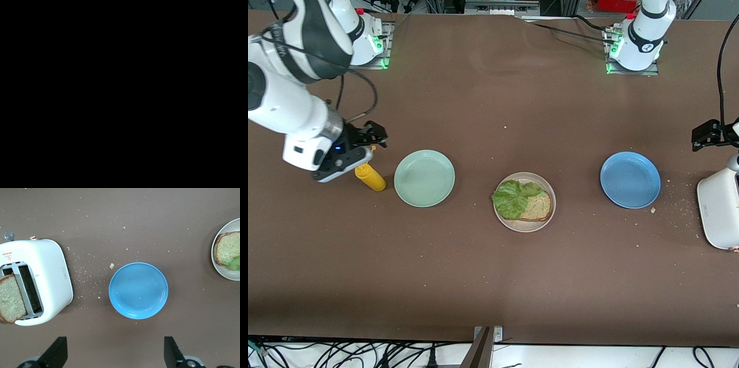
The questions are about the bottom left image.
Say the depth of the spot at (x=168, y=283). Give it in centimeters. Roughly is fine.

56

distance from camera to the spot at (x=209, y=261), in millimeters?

532

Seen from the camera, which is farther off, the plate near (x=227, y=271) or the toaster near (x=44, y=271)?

plate

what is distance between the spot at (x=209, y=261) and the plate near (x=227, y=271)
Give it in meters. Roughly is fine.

0.07

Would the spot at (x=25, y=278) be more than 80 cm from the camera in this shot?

No

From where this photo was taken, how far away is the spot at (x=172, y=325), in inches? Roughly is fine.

23

